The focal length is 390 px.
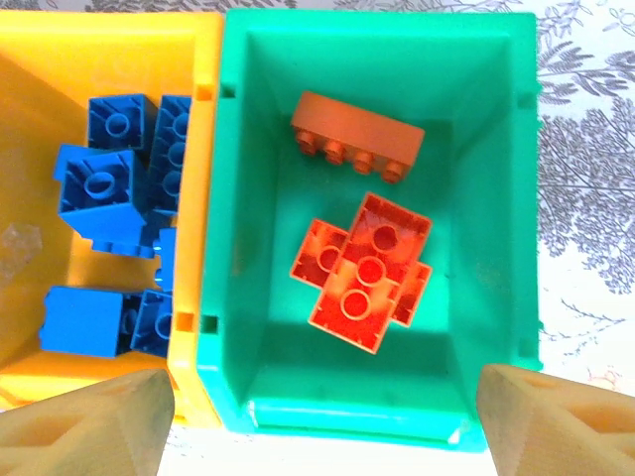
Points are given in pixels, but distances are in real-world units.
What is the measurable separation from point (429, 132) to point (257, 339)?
0.15 m

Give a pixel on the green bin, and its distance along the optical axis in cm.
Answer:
(237,197), 14.6 cm

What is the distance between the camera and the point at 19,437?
0.217 ft

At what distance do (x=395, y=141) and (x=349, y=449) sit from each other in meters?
0.16

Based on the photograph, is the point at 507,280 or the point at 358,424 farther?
the point at 358,424

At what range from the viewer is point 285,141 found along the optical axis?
222 mm

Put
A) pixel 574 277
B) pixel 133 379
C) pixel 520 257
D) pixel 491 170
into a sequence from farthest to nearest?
pixel 574 277 → pixel 491 170 → pixel 520 257 → pixel 133 379

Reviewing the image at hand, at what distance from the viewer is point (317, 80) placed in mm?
182

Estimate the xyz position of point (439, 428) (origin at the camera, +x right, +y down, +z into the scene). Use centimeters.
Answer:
(5.2, 8.3, 16.8)

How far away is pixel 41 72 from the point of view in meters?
0.19

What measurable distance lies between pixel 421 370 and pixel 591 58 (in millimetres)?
201

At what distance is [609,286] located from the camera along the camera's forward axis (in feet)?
0.67

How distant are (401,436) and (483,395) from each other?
0.324 ft

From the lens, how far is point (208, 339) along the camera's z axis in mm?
139

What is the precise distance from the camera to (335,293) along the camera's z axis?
0.17m

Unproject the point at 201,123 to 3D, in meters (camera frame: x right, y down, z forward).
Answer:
(-0.046, -0.044, 0.149)

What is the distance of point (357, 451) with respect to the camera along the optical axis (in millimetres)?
208

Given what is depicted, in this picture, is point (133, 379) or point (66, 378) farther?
point (66, 378)
